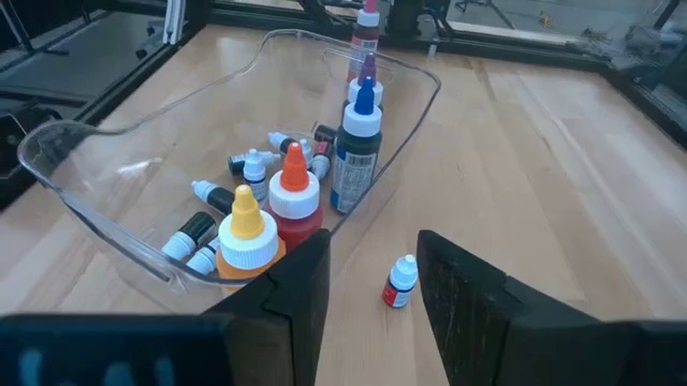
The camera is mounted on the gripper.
1. In terms of distance to the camera, which is greater: the point at (580,306) or the point at (62,76)?
point at (62,76)
2. Estimate the real-world distance between the point at (113,292) and the bottles seen at (356,150). [cm] Number only.
19.3
3. Between the point at (622,326) and the point at (510,306), how far is it in cm? Number only.
2.4
4. Between the bottles seen at (356,150) and the point at (461,257), what's closest to the camera?
point at (461,257)
5. Guess how far the point at (622,326) is from the lens. [cm] Number only.
3.9
6. I'm checking: the point at (433,158) further than 27 centimeters from the camera? Answer yes or no.
yes
